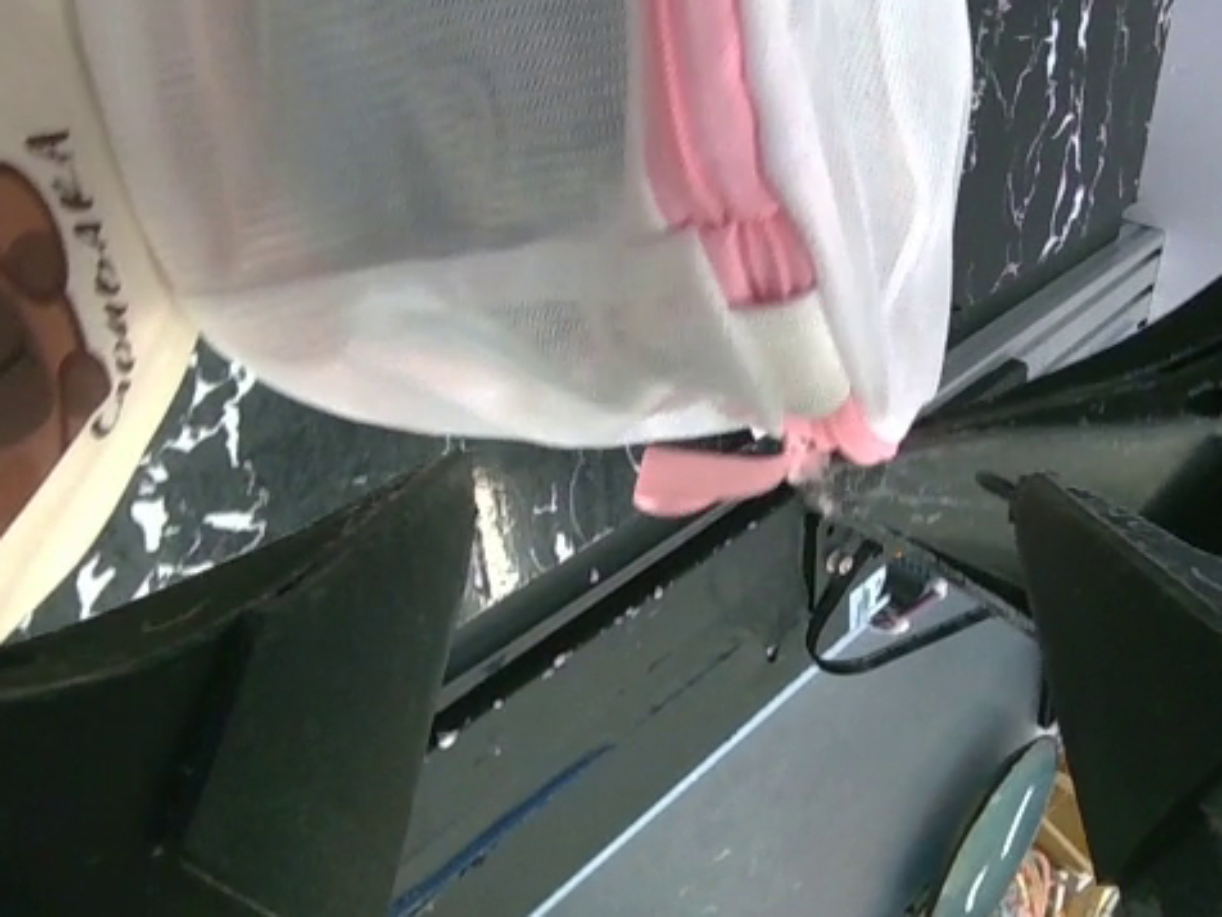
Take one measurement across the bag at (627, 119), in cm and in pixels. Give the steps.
Physical span: about 14.5 cm
Opposite edges: (103, 119), (969, 119)
Span in pixels = 969 - 103 = 866 px
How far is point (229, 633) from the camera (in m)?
0.08
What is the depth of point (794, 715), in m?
0.54
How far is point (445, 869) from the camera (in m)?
0.37
